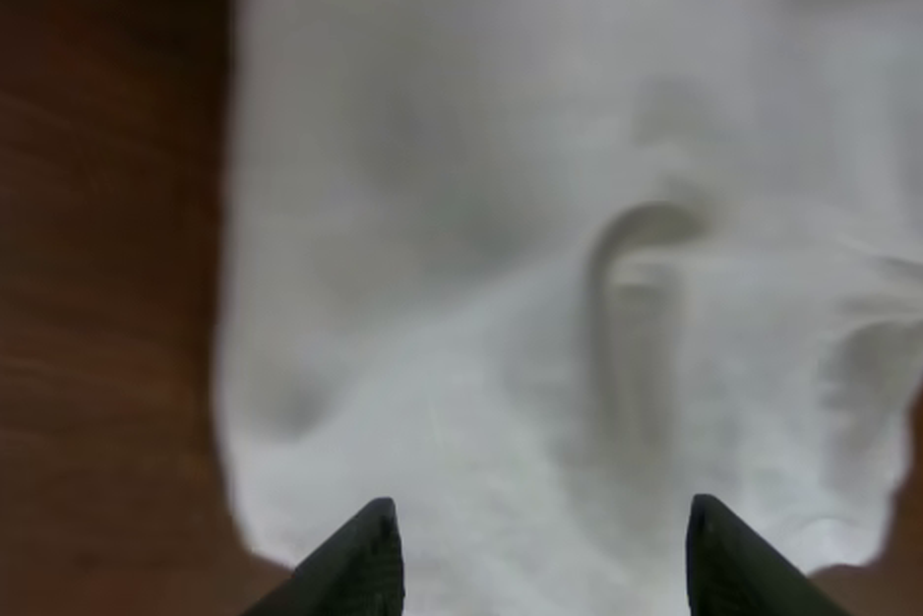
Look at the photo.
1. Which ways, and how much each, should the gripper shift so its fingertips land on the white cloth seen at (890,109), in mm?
76mm to the right, 49mm up, 75mm forward
